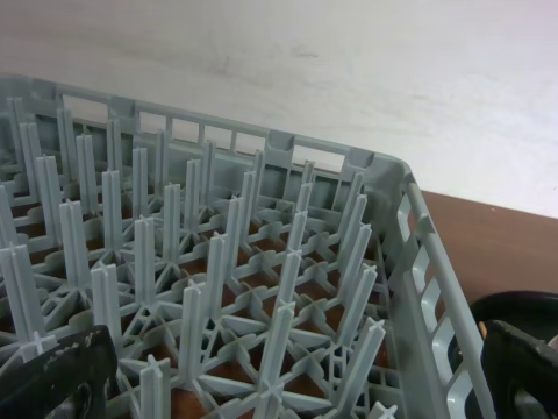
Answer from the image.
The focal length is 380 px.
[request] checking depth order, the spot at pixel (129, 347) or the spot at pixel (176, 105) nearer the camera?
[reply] The spot at pixel (129, 347)
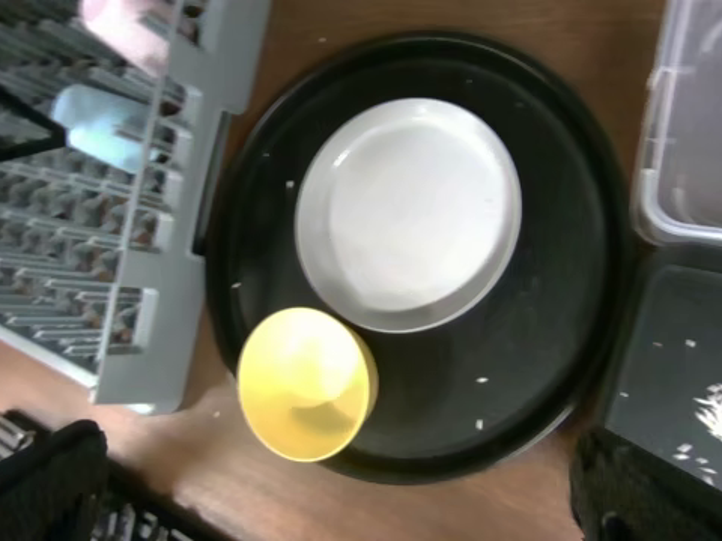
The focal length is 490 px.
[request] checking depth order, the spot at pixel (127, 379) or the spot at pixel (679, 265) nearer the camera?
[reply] The spot at pixel (679, 265)
